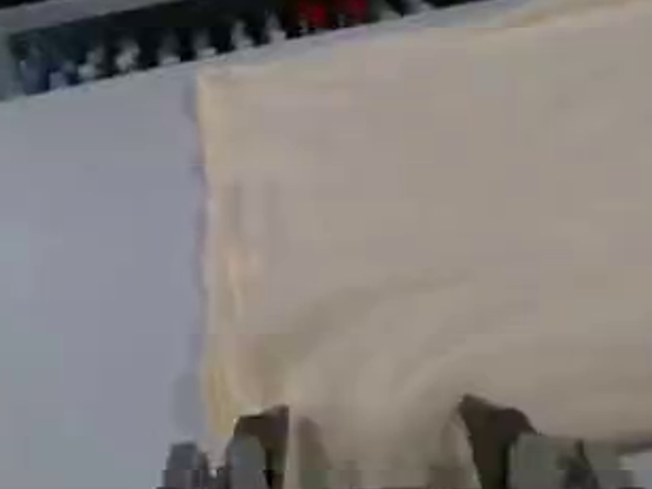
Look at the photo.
depth from camera for the spot at pixel (321,5)
Answer:
roughly 134.7 centimeters
Need depth of the spot at pixel (134,317) from the camera.
Answer:
roughly 28.2 centimeters
Distance of the spot at pixel (185,290) from camera < 50 centimeters?
Answer:
yes
